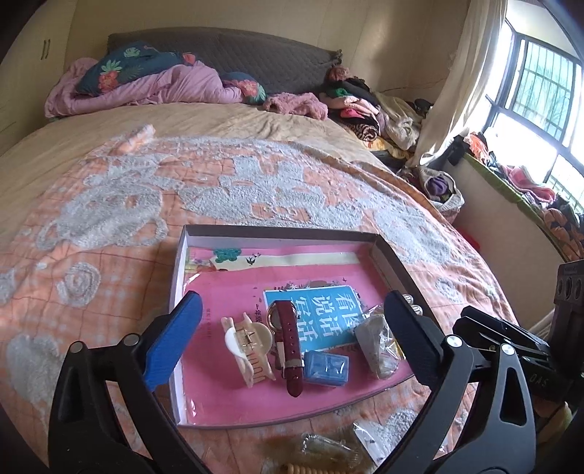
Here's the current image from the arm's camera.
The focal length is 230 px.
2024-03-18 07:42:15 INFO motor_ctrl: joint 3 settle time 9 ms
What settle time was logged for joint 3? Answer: The logged settle time for joint 3 was 9 ms.
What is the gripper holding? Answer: Nothing that can be seen
Depth of the spot near (289, 345) from the viewer? Tell me briefly. Answer: Somewhere near 6.8 inches.
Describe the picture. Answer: A black gripper reaches over a bed with a patterned cover, where a pink-bottomed tray holds a hair claw clip, a blue card and other small items, with piles of clothes near a bright window.
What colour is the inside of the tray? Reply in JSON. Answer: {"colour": "pink"}
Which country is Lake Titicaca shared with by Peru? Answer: Peru shares Lake Titicaca with Bolivia.
Find the distance between the small blue case near (326, 368) and the shallow box near (277, 236). Tell me briefly. Answer: Somewhere around 7.3 inches.
